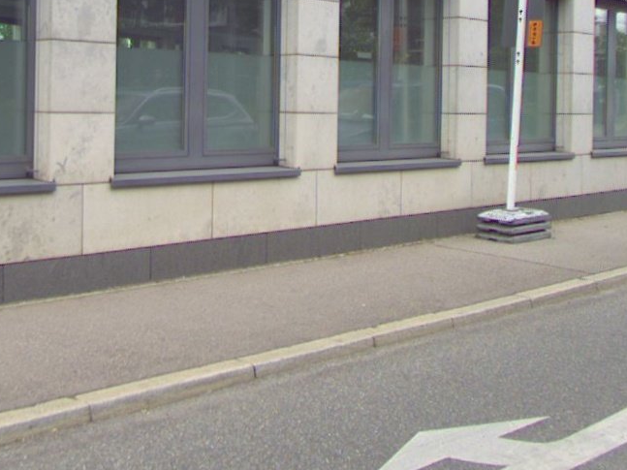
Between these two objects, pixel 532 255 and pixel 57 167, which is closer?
pixel 57 167

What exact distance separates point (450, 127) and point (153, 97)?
4.28 meters

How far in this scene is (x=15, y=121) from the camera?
6.55 m

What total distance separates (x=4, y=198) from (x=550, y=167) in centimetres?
781

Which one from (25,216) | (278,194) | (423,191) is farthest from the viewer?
(423,191)

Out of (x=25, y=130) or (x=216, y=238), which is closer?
(x=25, y=130)

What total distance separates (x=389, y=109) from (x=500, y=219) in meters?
1.71

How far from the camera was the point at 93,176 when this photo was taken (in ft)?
22.5

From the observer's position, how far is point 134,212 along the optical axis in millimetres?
7197

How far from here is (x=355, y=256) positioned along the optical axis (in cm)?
899

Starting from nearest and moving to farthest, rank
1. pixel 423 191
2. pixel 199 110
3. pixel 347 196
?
pixel 199 110 < pixel 347 196 < pixel 423 191

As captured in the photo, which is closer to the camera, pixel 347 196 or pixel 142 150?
pixel 142 150

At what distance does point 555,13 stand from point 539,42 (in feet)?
8.45

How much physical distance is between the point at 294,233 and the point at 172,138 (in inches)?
59.1

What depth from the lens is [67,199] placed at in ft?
22.0

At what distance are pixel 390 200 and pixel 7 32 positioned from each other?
454cm

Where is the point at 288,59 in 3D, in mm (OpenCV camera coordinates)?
(-222, -1503, 8611)

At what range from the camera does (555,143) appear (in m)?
12.9

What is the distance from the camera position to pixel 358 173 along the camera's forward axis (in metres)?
9.35

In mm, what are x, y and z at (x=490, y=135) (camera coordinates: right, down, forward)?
(1955, -1106, 11434)

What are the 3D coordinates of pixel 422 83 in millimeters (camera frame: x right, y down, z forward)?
(1120, -1548, 10476)

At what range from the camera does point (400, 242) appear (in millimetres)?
9952

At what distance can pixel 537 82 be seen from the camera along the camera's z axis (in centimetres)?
1238
